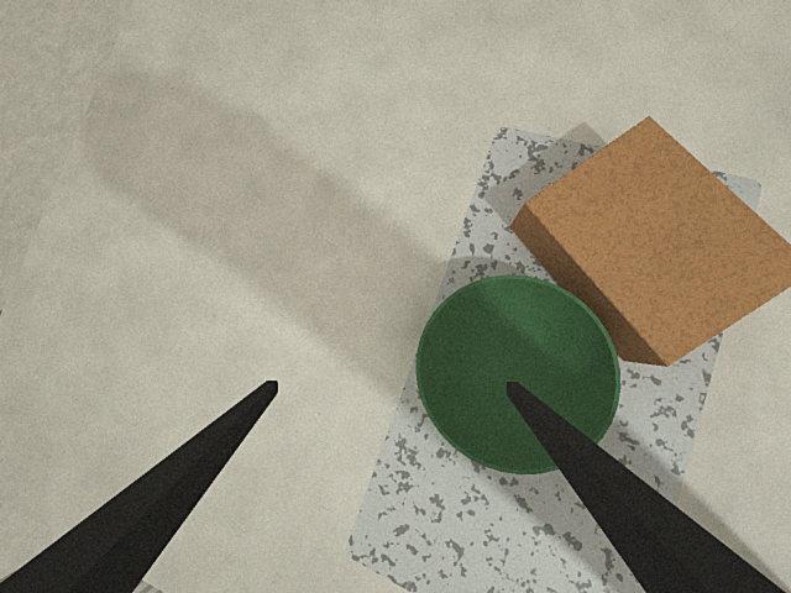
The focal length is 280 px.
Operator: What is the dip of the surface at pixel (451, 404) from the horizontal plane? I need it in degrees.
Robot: 48
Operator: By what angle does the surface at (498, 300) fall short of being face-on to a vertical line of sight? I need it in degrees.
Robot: 48
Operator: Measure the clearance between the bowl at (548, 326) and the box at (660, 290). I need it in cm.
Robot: 1
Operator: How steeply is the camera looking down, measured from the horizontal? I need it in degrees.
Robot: 78
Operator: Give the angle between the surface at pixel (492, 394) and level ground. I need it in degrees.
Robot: 1
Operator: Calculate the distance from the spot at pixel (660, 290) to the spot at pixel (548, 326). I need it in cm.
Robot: 7
